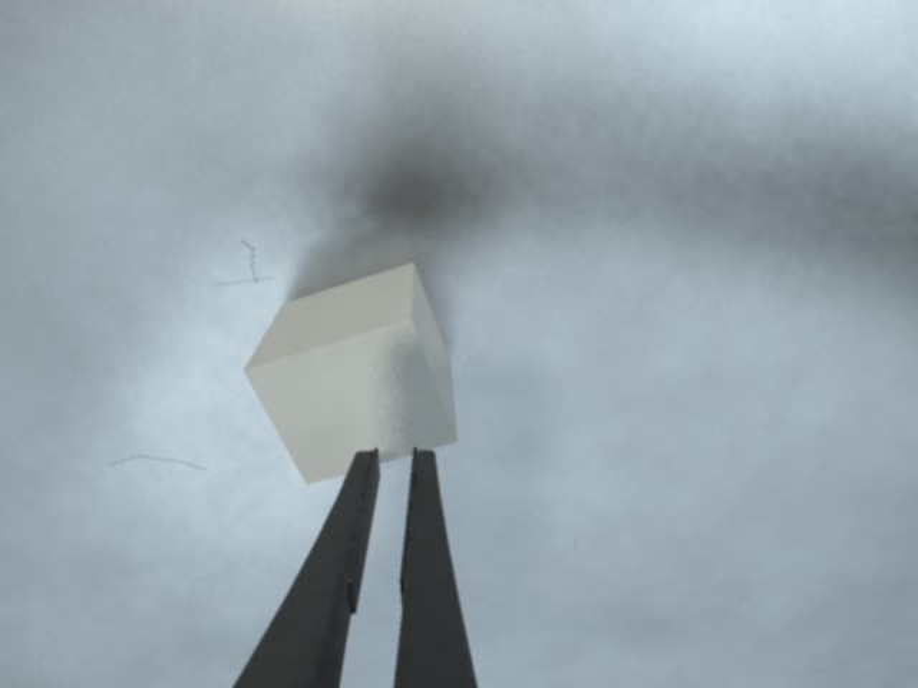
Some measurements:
the block at (356, 374) relative offset (hand frame) - left by 0.9 centimeters, up by 0.6 centimeters, forward by 1.9 centimeters
fingertip move to the point at (594, 195) - right by 4.3 centimeters, up by 3.3 centimeters, forward by 5.5 centimeters
Euclidean distance to the point at (200, 390) from fingertips - 7.8 centimeters
gripper lateral delta to the point at (545, 513) - right by 3.8 centimeters
fingertips to the point at (545, 513) along approach axis - 5.6 centimeters
up-down alignment to the point at (545, 513), tool frame - down by 6.3 centimeters
